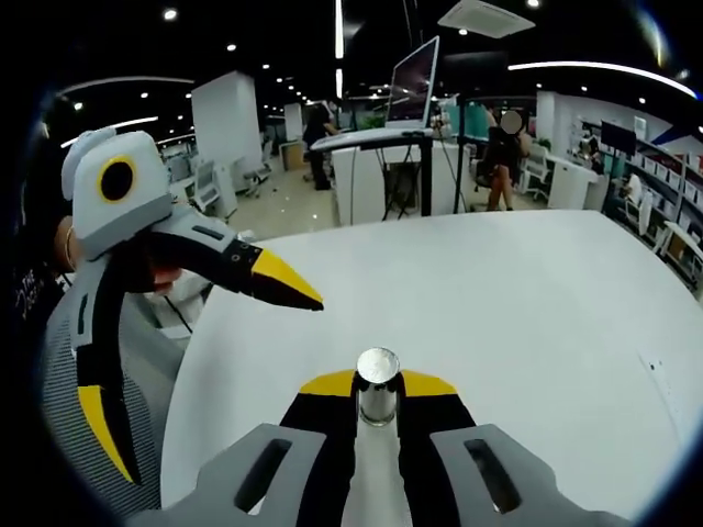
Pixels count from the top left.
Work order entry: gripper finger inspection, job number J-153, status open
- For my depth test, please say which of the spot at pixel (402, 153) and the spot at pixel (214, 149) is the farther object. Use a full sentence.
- Of the two, the spot at pixel (402, 153) and the spot at pixel (214, 149), the farther is the spot at pixel (214, 149).
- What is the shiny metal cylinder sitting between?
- The yellow-tipped gripper fingers
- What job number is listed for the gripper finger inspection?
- J-153
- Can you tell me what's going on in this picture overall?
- A gripper with black and yellow fingers holds a shiny metal cylinder over a large white table, while a second, similar gripper is held up at the left. Behind them is an open office with desks, chairs, a monitor and a few people under a dark ceiling with bright lights.
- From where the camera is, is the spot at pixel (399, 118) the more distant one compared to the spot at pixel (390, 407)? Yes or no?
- yes
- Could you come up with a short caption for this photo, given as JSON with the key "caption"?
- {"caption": "Two grippers at a white table in a busy office, one holding a shiny metal cylinder"}
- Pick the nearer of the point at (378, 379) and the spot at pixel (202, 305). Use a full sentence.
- Between the point at (378, 379) and the spot at pixel (202, 305), the lens is nearest to the point at (378, 379).
